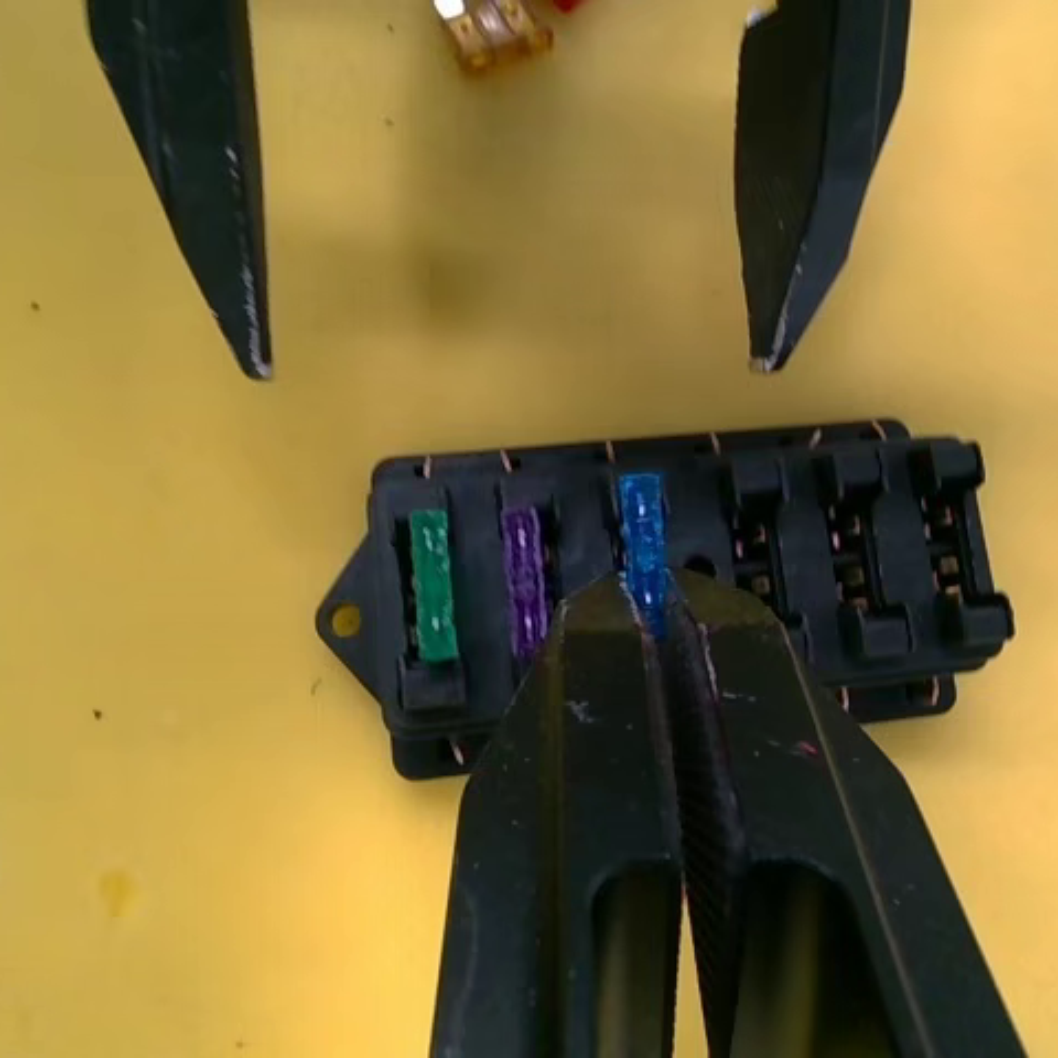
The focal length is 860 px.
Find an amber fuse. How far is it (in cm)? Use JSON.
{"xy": [494, 29], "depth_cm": 15.5}
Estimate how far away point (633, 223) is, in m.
0.160
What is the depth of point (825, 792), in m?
0.063
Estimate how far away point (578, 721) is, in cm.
6.7
